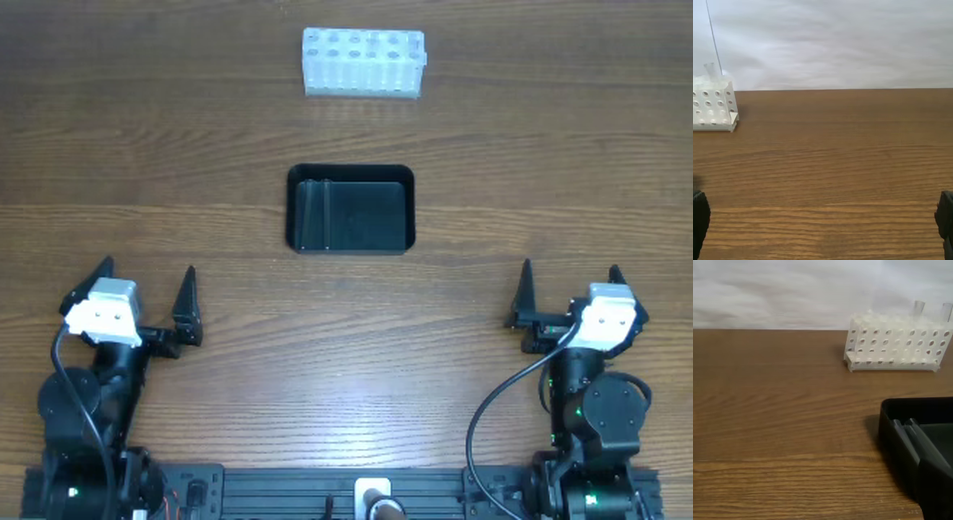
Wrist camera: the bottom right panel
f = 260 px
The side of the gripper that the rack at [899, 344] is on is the right.
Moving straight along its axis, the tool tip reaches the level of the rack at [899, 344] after 37.6 centimetres.
